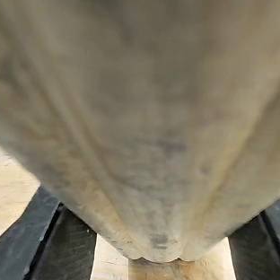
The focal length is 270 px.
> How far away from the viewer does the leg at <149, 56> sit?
49 millimeters
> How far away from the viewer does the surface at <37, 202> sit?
70 millimeters
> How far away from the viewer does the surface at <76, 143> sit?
62 millimeters
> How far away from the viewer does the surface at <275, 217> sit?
60 millimeters
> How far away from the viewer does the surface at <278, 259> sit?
53 millimeters
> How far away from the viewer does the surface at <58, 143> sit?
62 millimeters
